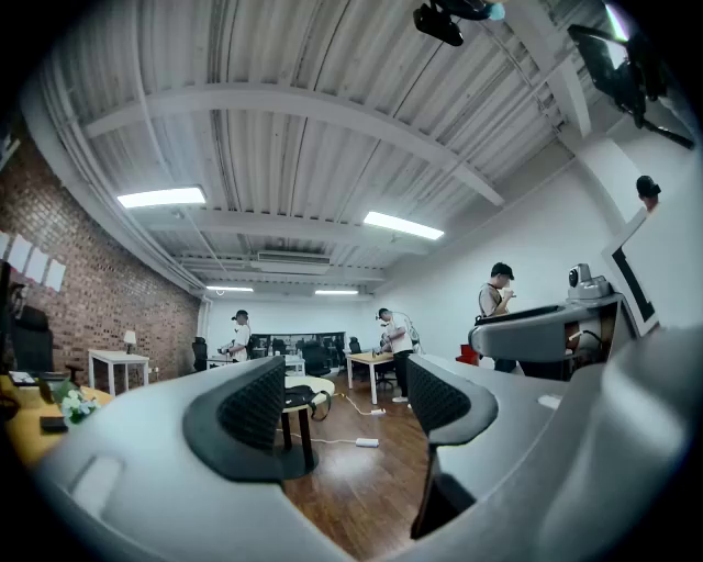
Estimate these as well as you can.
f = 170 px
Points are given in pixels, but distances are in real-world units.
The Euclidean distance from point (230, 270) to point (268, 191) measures 2.4 m.
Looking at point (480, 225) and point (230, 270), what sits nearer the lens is point (480, 225).
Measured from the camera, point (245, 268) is 3.5 m away.
